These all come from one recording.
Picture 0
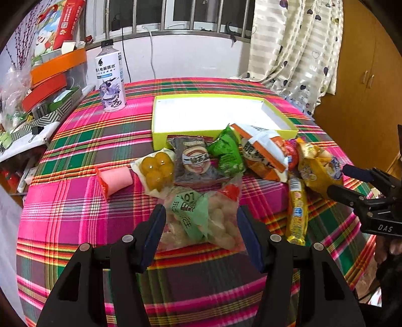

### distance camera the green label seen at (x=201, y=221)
126 millimetres

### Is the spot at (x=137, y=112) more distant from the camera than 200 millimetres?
yep

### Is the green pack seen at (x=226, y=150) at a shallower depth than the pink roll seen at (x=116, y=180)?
nope

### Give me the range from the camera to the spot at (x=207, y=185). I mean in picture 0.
185 millimetres

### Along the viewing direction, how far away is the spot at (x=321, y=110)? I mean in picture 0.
792 millimetres

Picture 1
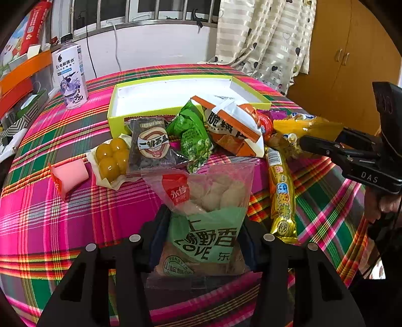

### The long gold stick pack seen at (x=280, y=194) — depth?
138 millimetres

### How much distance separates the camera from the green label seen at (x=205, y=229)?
90 millimetres

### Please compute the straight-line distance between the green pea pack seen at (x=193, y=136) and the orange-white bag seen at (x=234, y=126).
46 millimetres

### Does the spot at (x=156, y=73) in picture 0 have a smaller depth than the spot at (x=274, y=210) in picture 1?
nope

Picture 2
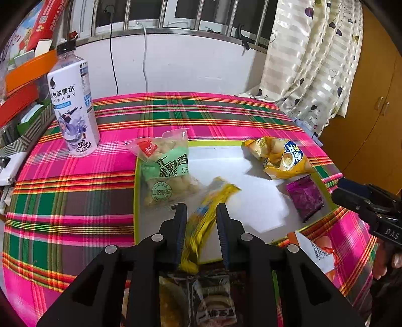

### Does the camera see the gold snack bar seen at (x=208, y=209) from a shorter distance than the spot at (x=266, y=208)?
yep

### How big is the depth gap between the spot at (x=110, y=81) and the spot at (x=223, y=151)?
249 millimetres

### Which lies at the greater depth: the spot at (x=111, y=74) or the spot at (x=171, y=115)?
the spot at (x=111, y=74)

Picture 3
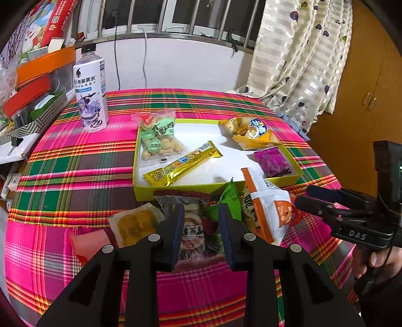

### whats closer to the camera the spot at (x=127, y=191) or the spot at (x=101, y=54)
the spot at (x=127, y=191)

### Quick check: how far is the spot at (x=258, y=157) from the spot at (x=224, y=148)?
67 millimetres

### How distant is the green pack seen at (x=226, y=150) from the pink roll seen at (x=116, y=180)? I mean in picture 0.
140 millimetres

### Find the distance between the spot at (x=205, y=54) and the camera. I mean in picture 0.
638 millimetres

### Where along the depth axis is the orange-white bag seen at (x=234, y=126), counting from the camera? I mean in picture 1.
142 millimetres

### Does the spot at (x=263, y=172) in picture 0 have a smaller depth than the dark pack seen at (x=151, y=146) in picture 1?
nope

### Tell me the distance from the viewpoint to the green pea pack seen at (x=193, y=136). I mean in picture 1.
165 millimetres

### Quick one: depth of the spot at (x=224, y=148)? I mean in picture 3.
291 millimetres

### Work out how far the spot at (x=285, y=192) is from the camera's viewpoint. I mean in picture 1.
137 millimetres

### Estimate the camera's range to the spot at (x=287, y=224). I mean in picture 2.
178 millimetres

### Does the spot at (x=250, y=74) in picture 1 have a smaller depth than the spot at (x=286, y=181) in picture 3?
nope

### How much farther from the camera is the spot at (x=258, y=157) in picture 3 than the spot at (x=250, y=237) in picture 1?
191 millimetres

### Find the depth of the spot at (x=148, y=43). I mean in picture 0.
528 millimetres

